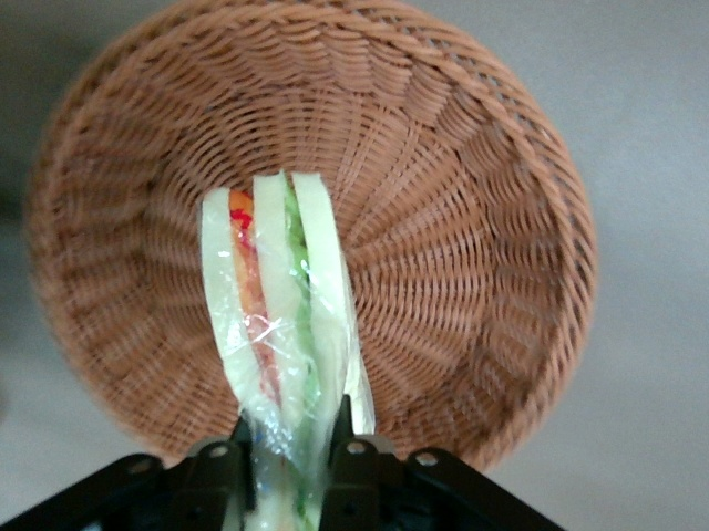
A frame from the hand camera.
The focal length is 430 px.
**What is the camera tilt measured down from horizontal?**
68 degrees

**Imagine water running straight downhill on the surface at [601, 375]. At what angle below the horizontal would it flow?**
0 degrees

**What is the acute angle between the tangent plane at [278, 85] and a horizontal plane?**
39 degrees

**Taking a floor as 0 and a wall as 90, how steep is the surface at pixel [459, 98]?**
62 degrees

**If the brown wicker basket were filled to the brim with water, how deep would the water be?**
4.2 cm

